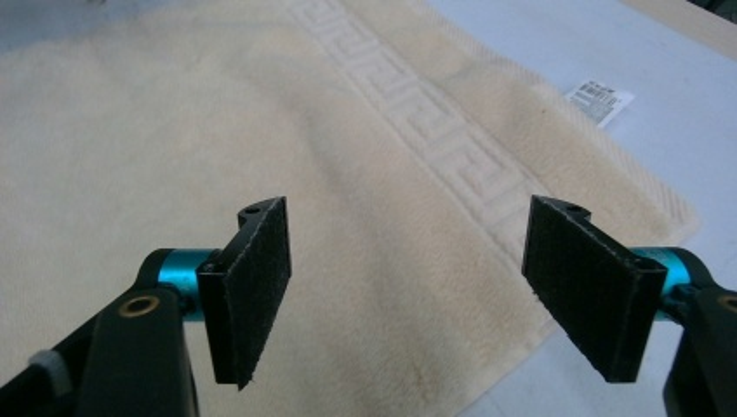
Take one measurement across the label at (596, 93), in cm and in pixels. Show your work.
True size ≈ 2.7 cm
Opposite edges: (585, 82), (616, 113)
Apparent size = √((616 − 585)² + (113 − 82)²) = 44 px
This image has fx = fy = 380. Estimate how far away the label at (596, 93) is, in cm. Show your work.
Depth = focal length × true size / apparent size = 380 × 2.7 / 44 = 23.3 cm
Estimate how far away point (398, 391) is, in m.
0.147
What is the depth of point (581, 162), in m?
0.200
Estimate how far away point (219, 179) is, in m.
0.204
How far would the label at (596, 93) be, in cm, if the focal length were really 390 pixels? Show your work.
Depth = focal length × true size / apparent size = 390 × 2.7 / 44 = 23.9 cm
